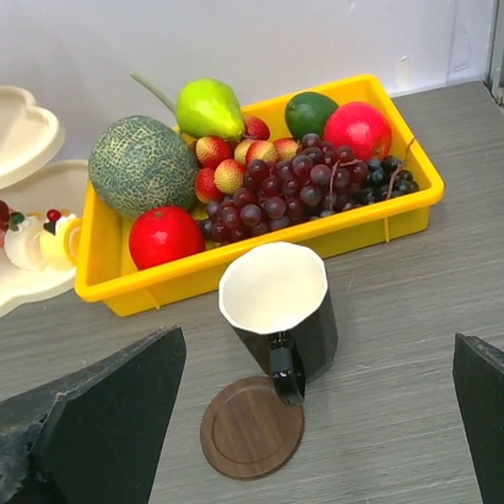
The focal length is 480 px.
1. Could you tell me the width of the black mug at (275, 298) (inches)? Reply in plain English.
The real width of the black mug at (275, 298) is roughly 2.9 inches.
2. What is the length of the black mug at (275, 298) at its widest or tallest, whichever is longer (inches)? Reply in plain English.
The length of the black mug at (275, 298) is about 4.6 inches.
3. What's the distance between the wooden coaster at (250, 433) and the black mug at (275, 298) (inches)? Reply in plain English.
The distance separating the wooden coaster at (250, 433) and the black mug at (275, 298) is roughly 4.7 inches.
